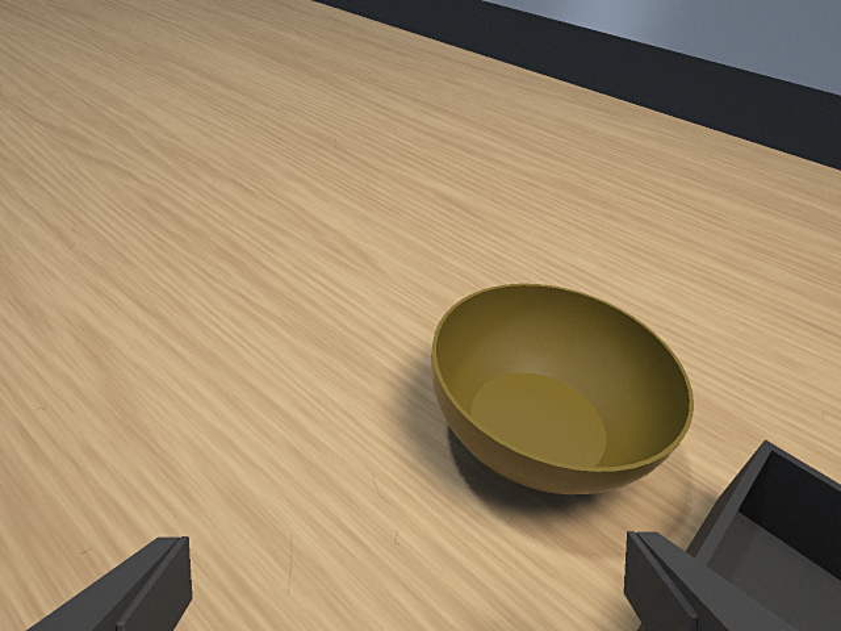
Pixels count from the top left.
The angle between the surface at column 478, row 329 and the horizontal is 65°.
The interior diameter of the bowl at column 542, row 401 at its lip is 8.5cm.
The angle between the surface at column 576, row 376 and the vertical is 49°.
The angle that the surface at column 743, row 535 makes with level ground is 0°.
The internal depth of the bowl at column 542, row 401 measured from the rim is 3.2cm.
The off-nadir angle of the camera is 50°.
